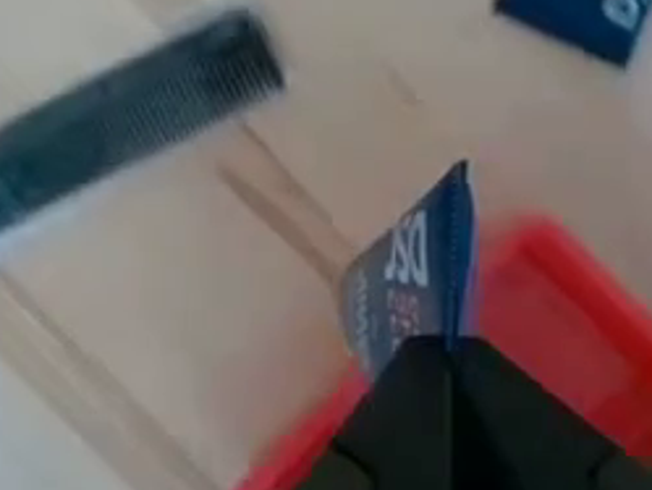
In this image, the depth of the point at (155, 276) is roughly 28.9cm.
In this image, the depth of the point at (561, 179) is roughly 27.2cm.
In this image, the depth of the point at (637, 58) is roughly 26.1cm.
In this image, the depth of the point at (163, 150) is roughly 27.8cm.
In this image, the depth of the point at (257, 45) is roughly 26.8cm.
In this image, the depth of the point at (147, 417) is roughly 30.1cm.
